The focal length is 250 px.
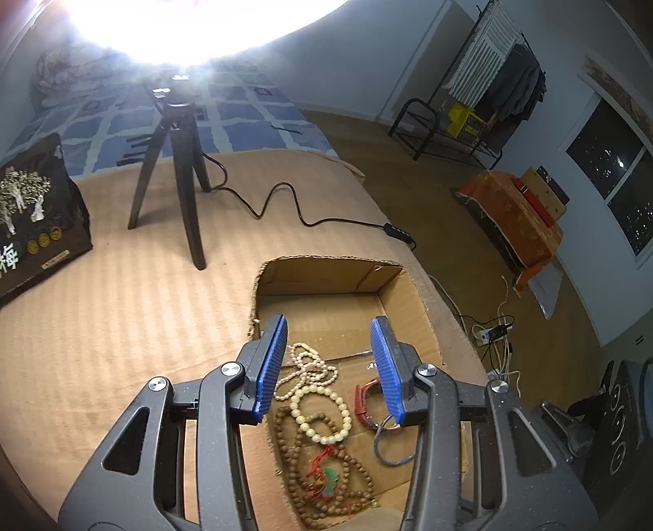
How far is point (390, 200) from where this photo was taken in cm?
114.5

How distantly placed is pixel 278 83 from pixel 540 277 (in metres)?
2.284

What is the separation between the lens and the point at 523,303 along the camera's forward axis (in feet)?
3.572

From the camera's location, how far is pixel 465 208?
1.436m

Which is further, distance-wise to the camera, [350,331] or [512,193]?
[512,193]

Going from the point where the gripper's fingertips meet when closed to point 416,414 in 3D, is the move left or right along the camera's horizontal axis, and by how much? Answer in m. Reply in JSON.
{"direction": "right", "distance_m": 0.028}

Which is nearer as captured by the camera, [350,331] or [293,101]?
[350,331]

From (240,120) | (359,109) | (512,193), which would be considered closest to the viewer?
(240,120)

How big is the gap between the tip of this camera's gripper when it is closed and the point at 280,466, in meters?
0.128

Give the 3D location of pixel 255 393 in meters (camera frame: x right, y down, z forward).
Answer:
(-0.023, 0.043, 0.070)

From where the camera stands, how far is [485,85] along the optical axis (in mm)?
1321

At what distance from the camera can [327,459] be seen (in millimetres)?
179

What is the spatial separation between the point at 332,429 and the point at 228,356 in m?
0.122

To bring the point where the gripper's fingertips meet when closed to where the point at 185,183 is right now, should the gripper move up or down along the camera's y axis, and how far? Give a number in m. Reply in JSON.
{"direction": "up", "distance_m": 0.108}

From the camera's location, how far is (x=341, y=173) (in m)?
0.487

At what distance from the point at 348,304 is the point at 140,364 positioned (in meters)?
0.241

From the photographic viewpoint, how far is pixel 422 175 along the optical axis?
1.484m

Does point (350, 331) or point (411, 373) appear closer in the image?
point (411, 373)

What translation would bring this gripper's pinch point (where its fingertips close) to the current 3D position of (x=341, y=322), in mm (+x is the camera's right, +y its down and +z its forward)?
(16, 37, 145)

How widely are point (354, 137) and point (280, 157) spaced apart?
1.211 m

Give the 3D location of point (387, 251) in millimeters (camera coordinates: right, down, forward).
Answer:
(95, -10, 391)

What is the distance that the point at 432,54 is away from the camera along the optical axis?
1387 millimetres

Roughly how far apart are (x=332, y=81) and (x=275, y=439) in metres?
1.857

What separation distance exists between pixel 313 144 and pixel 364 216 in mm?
244

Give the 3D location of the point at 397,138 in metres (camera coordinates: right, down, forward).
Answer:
(0.555, -0.938, 1.767)

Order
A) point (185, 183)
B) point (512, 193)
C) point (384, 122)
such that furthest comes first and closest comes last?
point (384, 122), point (512, 193), point (185, 183)

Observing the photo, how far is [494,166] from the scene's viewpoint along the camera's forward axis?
2.326m
